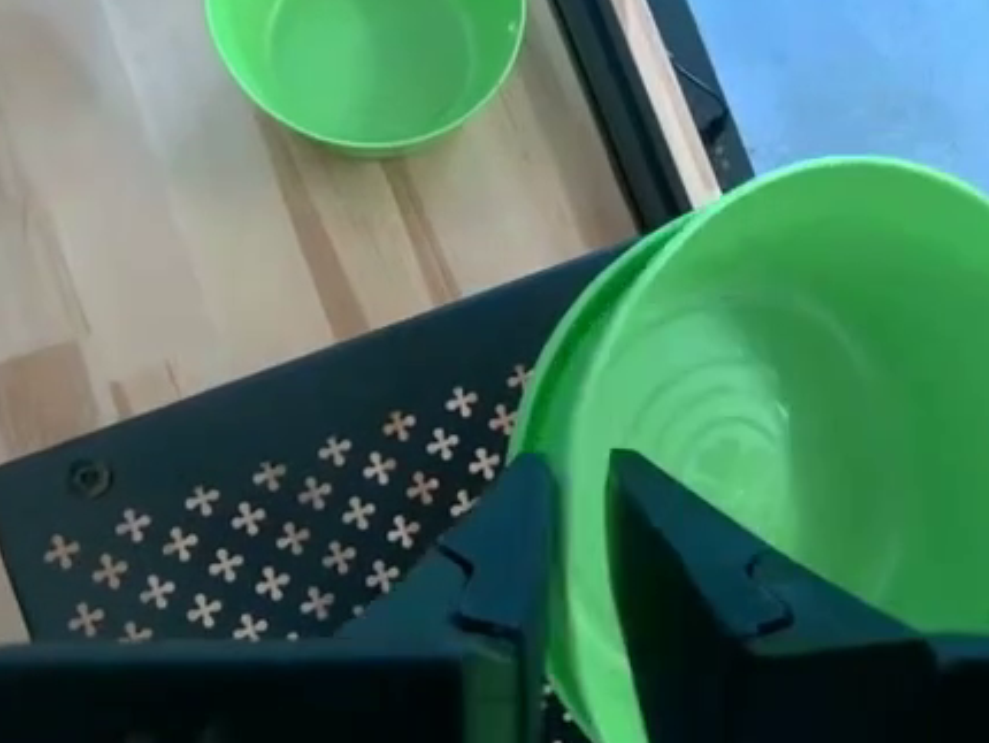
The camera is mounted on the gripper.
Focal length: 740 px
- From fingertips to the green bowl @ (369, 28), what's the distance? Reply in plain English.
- The gap between the jaw tips and the green bowl @ (369, 28) is about 28.1 centimeters.
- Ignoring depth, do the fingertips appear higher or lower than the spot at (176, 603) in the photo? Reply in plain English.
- In the photo, the fingertips appear higher than the spot at (176, 603).
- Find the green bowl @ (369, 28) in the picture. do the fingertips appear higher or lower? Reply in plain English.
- The fingertips are lower in the picture.
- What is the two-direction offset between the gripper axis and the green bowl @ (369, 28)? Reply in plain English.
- Aligning the claw with the green bowl @ (369, 28) in the tool frame takes 7.5 centimeters to the left and 7.6 centimeters up.
